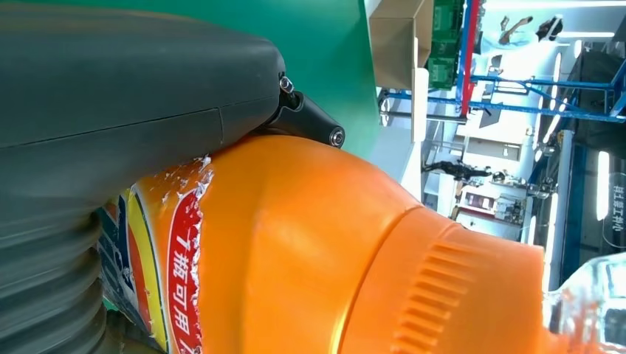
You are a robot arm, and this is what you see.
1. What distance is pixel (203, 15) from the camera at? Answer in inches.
14.7
